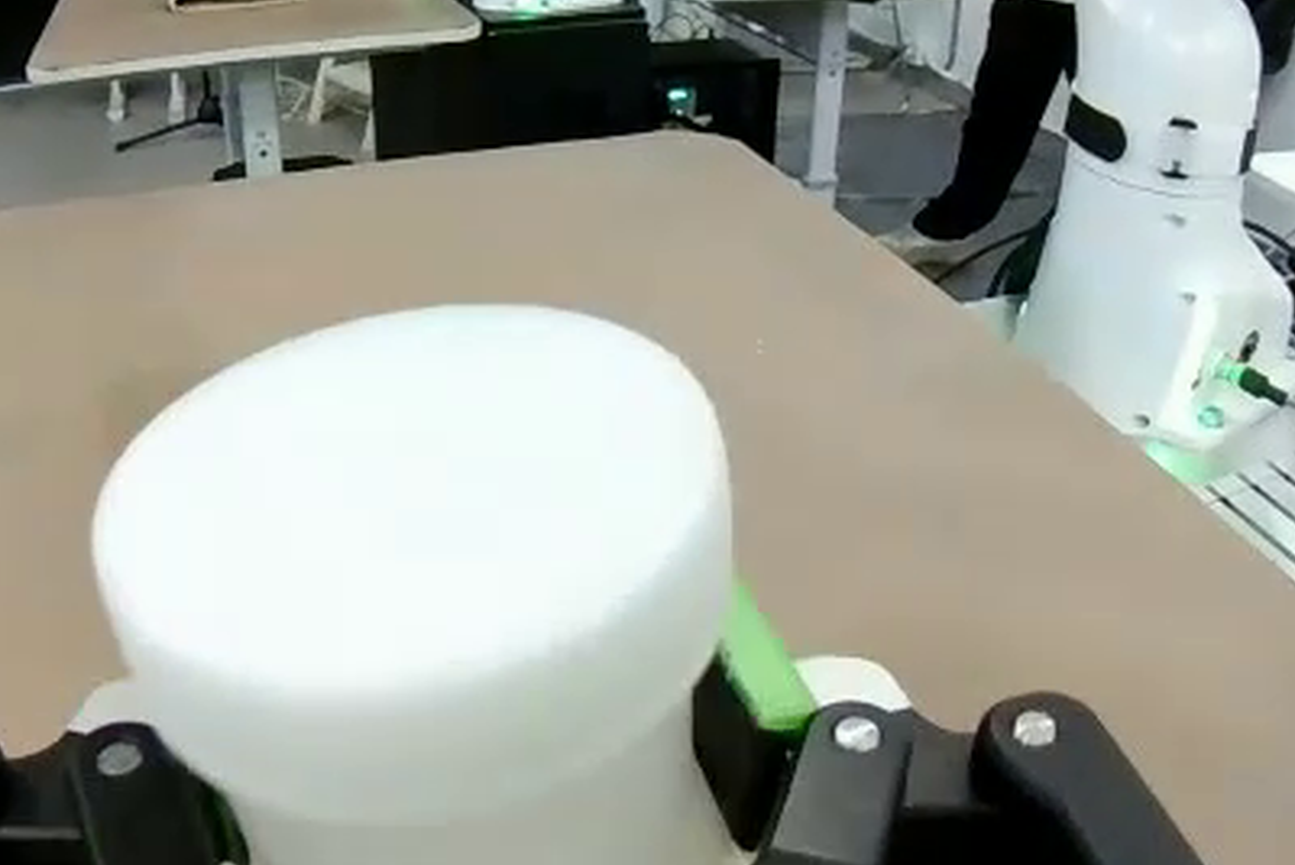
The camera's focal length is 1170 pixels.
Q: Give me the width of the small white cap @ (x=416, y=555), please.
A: 5.8 centimetres
